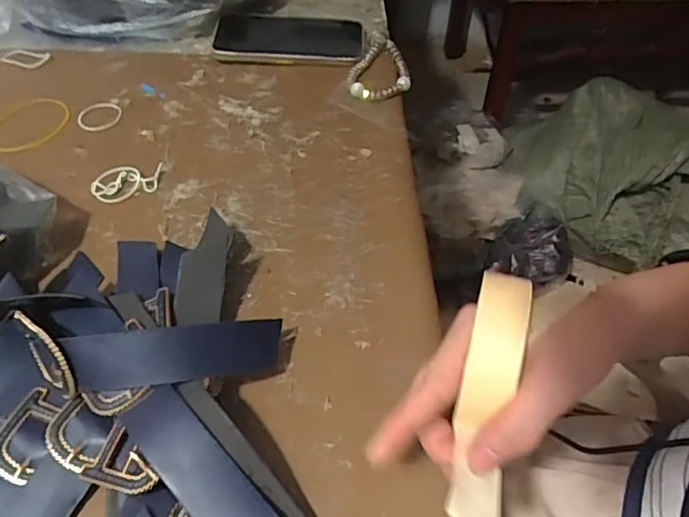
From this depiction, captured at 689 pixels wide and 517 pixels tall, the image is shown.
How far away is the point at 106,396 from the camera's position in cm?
31.3

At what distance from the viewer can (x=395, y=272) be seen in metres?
0.414

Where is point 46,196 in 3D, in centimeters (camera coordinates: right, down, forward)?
(-21.9, -4.6, 41.3)

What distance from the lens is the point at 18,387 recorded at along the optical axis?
1.123 ft

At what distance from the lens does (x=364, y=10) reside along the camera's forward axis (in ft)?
2.148

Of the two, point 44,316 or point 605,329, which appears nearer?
point 605,329

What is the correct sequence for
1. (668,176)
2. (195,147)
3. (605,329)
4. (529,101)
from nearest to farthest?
1. (605,329)
2. (195,147)
3. (668,176)
4. (529,101)

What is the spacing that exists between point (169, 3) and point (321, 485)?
0.496 metres

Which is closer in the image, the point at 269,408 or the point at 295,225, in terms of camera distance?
the point at 269,408

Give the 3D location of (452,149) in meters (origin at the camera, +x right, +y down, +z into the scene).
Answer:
(0.256, -0.258, 1.323)

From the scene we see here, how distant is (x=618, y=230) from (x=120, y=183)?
100.9 centimetres

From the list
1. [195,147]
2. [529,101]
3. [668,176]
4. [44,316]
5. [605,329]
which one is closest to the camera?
[605,329]

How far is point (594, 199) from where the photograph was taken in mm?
1207

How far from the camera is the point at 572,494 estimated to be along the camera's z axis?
1.424 ft

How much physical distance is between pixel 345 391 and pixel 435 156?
1.041 m

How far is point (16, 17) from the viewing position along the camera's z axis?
0.609m

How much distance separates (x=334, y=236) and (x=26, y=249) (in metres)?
0.218

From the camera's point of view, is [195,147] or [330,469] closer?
[330,469]

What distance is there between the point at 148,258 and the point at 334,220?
5.63 inches

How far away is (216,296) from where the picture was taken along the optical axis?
14.53 inches

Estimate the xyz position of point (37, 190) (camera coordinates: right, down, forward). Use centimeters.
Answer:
(-22.6, -5.0, 41.3)

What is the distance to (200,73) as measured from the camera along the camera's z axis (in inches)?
22.40

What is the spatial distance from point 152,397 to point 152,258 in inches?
4.80
